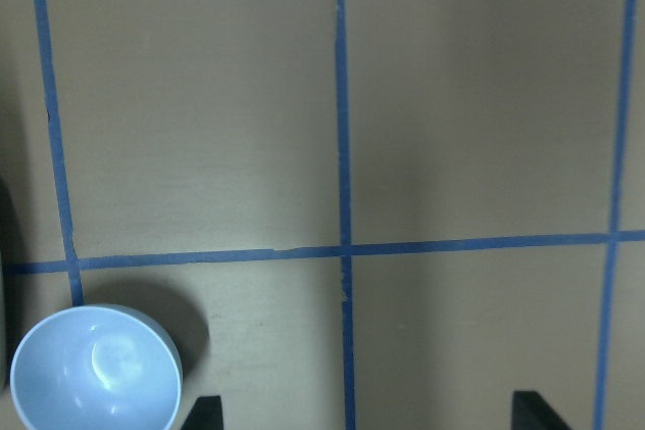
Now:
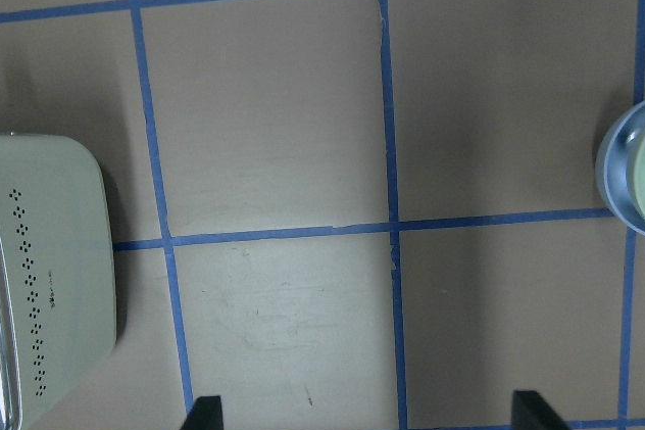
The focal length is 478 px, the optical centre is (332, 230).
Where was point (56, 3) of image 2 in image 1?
out of view
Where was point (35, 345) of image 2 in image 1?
out of view
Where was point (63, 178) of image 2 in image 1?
out of view
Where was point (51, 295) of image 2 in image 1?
out of view
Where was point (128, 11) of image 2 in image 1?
out of view
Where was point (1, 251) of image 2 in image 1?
out of view
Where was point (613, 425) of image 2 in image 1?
hidden
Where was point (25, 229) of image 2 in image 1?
out of view
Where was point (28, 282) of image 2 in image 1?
out of view
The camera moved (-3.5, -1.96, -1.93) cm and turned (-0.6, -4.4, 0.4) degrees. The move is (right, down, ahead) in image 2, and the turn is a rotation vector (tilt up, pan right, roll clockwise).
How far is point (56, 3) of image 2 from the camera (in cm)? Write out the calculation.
Same point in image 1: out of view, so can't triangulate
Depth by eye ~ 46.3 cm
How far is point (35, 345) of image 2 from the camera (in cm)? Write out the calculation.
Same point in image 1: out of view, so can't triangulate
Depth by eye ~ 39.1 cm
